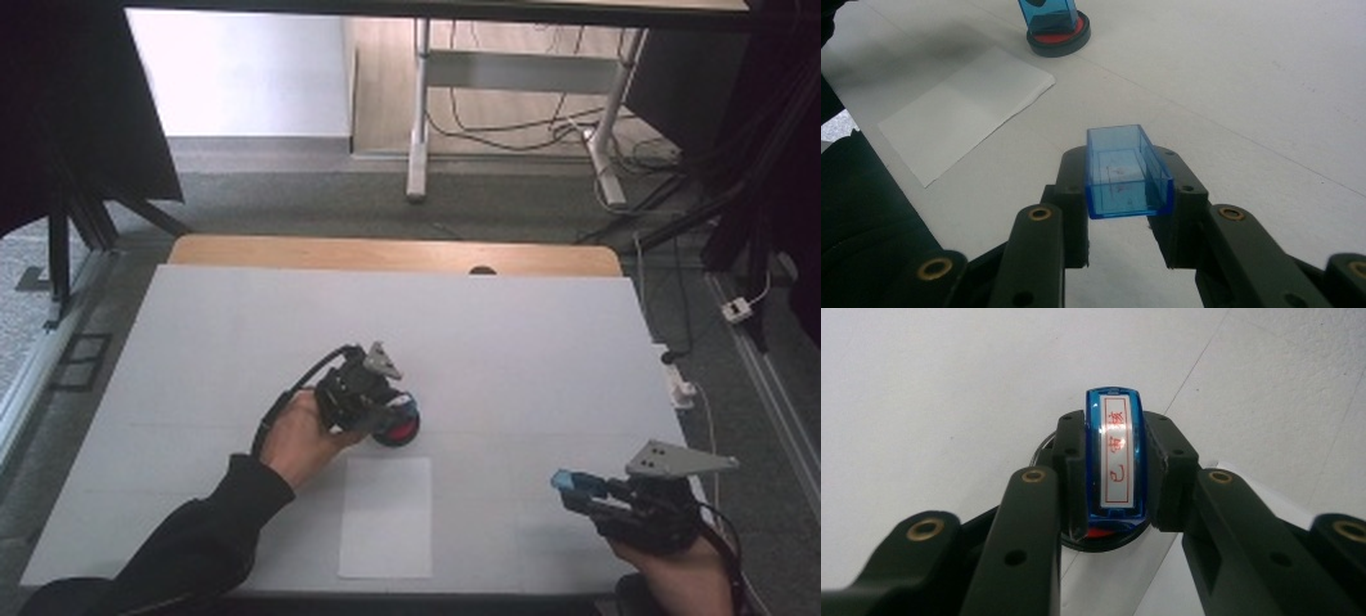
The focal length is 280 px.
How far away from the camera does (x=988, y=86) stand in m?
0.278

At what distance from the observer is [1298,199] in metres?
0.171

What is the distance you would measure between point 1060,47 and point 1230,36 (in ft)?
0.535

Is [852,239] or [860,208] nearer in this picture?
[852,239]

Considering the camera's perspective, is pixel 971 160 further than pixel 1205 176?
Yes

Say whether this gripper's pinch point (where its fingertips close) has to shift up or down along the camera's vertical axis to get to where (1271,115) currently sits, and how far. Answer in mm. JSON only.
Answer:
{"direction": "up", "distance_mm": 35}

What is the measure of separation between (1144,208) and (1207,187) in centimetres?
12.1

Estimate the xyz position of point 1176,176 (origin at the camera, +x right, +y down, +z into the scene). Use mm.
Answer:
(24, 7, 81)

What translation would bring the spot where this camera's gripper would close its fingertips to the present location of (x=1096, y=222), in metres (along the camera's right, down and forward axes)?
(-0.006, 0.039, 0.073)

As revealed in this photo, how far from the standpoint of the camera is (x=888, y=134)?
0.264m

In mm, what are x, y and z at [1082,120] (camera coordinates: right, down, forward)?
(-9, -28, 235)

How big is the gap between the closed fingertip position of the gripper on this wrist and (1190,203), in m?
0.043

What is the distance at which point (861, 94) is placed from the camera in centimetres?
30.7

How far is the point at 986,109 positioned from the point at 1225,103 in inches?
8.20

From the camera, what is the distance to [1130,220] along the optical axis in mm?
182

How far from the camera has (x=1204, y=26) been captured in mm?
278

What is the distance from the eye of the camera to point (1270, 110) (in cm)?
21.0

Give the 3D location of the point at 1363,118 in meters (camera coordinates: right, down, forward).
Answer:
(0.188, -0.024, 0.194)

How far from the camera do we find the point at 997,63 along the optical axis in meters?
0.297

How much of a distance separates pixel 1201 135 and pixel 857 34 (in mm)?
468

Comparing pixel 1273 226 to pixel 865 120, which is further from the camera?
pixel 865 120

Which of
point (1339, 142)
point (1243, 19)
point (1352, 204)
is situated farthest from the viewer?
point (1243, 19)

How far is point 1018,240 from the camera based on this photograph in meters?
0.061

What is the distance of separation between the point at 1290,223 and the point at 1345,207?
0.110ft

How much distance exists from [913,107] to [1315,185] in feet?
1.126

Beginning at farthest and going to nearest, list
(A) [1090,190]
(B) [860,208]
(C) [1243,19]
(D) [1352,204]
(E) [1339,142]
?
(C) [1243,19], (B) [860,208], (E) [1339,142], (D) [1352,204], (A) [1090,190]

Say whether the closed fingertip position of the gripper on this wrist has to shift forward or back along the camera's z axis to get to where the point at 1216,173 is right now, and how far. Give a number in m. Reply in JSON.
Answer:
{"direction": "forward", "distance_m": 0.077}
